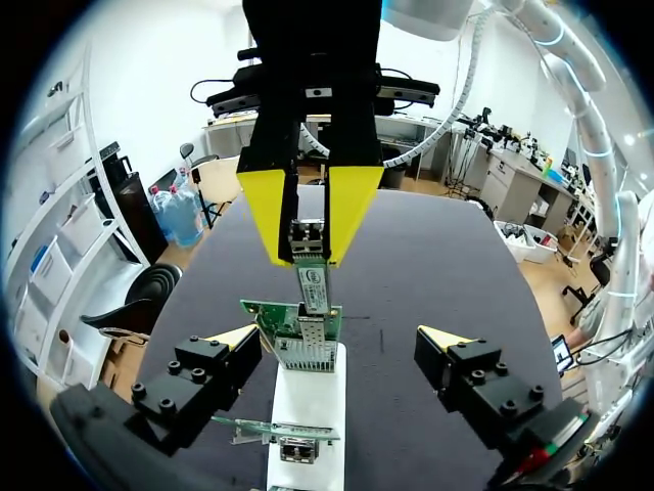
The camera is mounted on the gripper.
Roughly how far is the green circuit board at (x=268, y=316) from the white label at (x=312, y=274) in the actual scene in cm? Digits only.
6.6
Which has the larger distance to the camera, the green circuit board at (x=268, y=316) or the metal-caged network port at (x=308, y=353)?
metal-caged network port
From this vantage point, how far off is point (x=421, y=264) in cm? Digits only.
36.0
Now determine: point (x=188, y=134) or the white label at (x=312, y=274), which is farther from the camera?
point (x=188, y=134)
What's the depth of point (x=357, y=393) in this frame in cm? Digits only.
20.8
What's the distance from my viewpoint to point (x=315, y=297) in cm? Digits only.
10.2
farther from camera: point (x=331, y=179) or point (x=167, y=268)?
point (x=167, y=268)
Check whether the distance from the camera to point (x=245, y=225) is below 100 centimeters.
Yes
